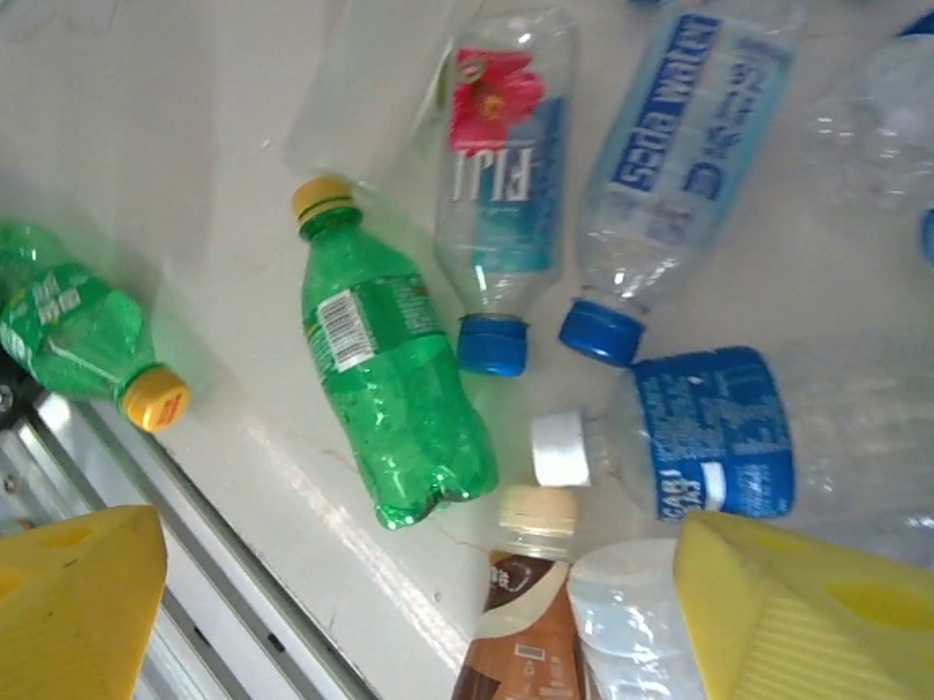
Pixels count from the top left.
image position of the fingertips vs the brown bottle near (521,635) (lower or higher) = higher
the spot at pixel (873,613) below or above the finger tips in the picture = below
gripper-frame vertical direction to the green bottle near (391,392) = down
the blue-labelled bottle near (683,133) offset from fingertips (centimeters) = 10.2 to the right / 2.4 up / 18.2 forward
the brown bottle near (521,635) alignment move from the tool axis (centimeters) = 4.0 to the right / 14.8 down
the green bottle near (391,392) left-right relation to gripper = left
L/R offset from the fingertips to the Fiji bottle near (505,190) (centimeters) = 3.5 to the right
